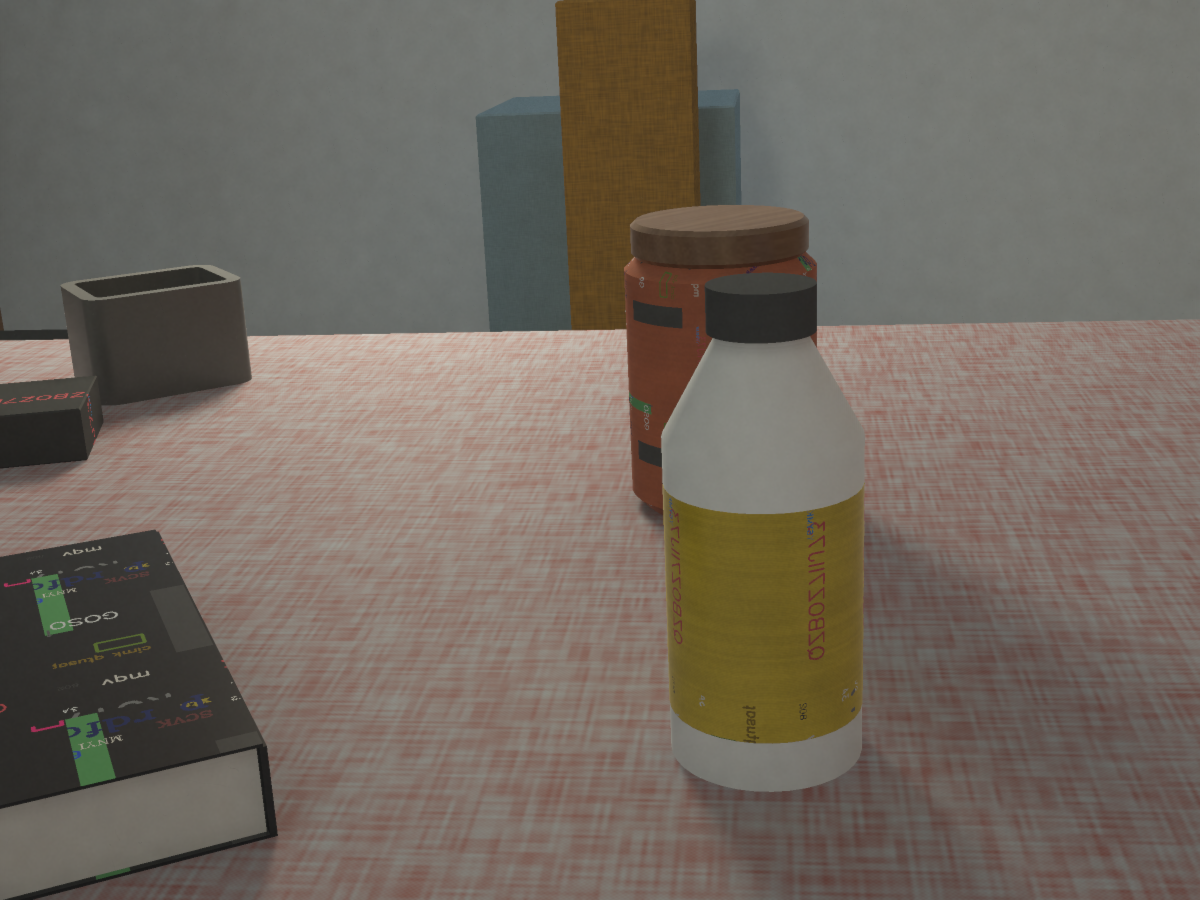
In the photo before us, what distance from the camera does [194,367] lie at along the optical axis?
2.845ft

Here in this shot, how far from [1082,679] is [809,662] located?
0.386 ft

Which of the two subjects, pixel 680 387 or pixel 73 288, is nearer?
pixel 680 387

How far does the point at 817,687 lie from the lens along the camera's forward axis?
410 millimetres

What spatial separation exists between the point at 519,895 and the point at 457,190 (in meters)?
3.80

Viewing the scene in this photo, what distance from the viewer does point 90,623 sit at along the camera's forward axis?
1.573ft

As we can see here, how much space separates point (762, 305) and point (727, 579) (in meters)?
0.07

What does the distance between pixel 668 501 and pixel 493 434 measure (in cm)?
35.7

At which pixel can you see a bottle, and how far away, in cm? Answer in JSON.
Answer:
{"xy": [764, 547], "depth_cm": 39.5}

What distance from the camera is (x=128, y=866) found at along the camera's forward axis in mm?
393

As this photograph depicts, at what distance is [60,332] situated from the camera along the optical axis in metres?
2.49

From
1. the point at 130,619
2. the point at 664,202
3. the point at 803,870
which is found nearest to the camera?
the point at 803,870

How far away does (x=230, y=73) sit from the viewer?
4.13 metres

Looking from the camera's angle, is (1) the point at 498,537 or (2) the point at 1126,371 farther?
(2) the point at 1126,371

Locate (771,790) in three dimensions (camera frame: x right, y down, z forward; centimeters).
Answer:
(4.8, 9.5, 41.7)

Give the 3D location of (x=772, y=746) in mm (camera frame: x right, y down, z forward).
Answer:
(48, 82, 413)

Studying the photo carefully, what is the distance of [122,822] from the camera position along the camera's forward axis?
389mm

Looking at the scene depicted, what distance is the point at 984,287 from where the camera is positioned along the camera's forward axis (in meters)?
3.79
